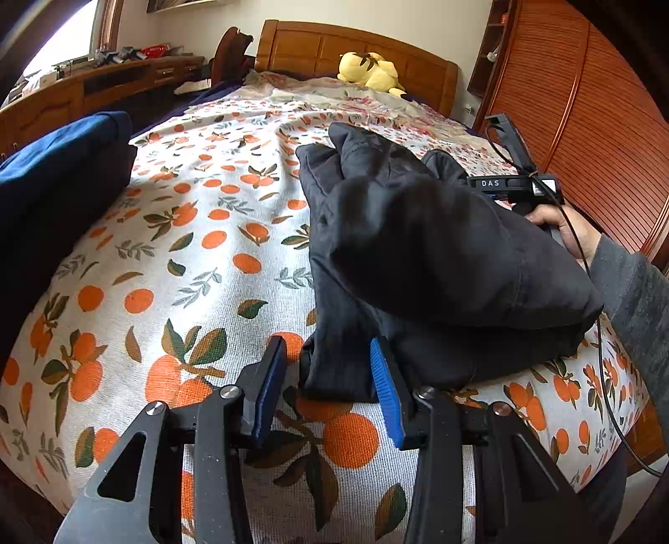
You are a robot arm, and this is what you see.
Work out how far the surface at (x=259, y=385) is from the camera's viewpoint. 8.1 cm
Does the surface at (x=126, y=181) lie farther from the camera than the surface at (x=401, y=110)? Return a boolean. false
Measure how far the surface at (x=164, y=198) and the surface at (x=454, y=374) are from each other. 28.0 cm
Find the distance between the surface at (x=164, y=198) and the camera. 21.2 cm
